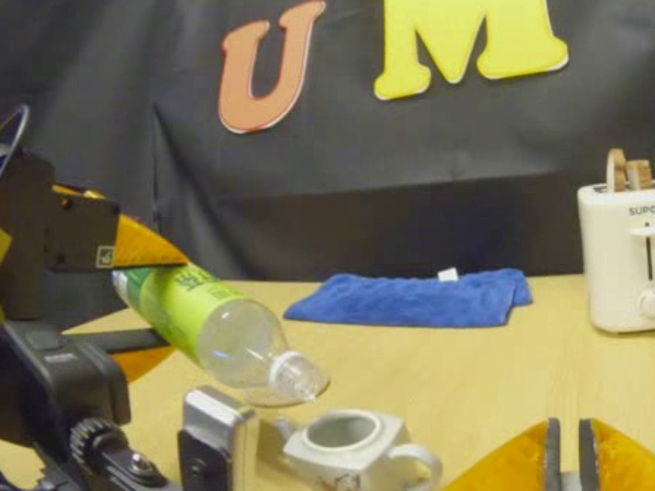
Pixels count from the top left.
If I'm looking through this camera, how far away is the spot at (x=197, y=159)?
116.9 cm
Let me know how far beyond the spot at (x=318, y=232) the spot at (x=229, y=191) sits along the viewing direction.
16.7 cm
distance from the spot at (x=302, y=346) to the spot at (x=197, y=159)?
76.0 cm
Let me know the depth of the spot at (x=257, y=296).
91.0 cm
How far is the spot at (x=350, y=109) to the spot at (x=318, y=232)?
27.0 cm
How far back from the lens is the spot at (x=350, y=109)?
85.3 cm
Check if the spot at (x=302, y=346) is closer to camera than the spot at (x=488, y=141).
yes
